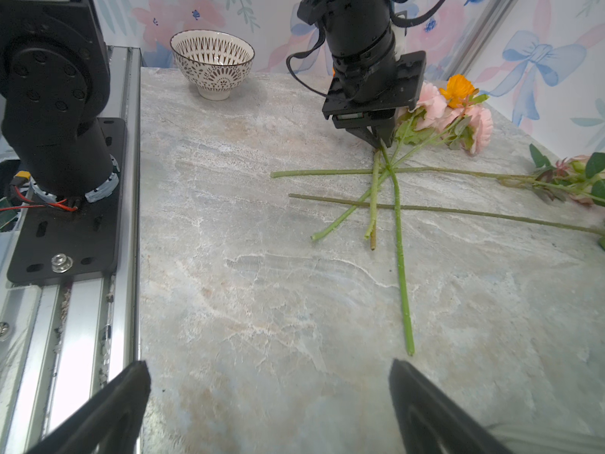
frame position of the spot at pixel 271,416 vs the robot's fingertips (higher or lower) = lower
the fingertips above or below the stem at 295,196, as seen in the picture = below
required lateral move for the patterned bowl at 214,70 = left
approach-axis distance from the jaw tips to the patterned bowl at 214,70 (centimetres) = 32
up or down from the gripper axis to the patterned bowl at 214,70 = up
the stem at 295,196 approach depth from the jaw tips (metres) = 0.22
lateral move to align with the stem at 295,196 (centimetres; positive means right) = 3
